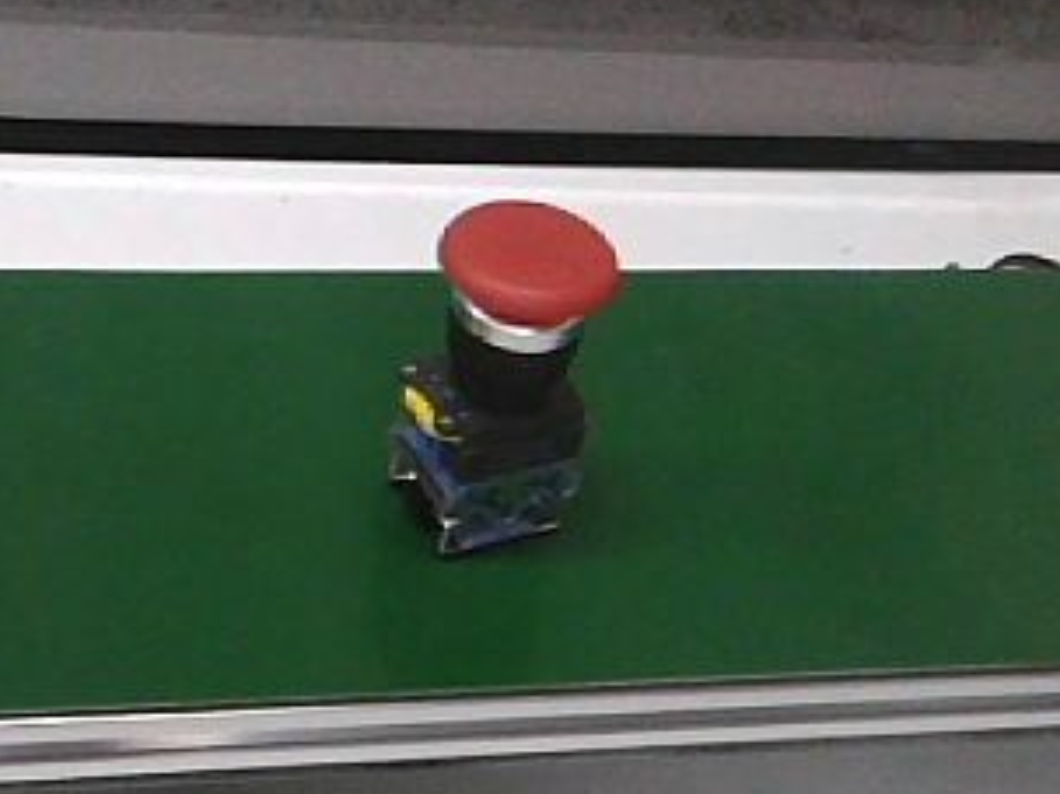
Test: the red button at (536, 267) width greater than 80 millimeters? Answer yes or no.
No
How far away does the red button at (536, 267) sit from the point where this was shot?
34.7 centimeters
